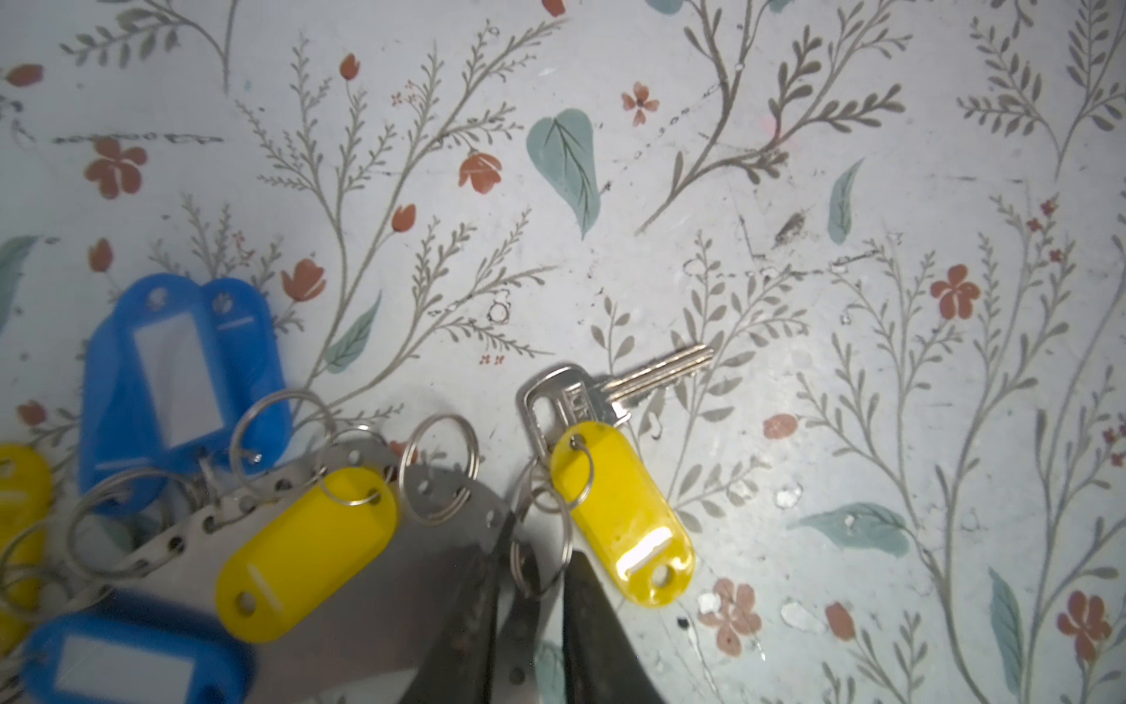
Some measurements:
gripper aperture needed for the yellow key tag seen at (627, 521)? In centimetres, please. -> 2.2 centimetres.
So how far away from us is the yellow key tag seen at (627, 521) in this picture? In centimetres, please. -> 9.9 centimetres.
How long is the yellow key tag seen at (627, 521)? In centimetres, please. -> 4.9 centimetres.
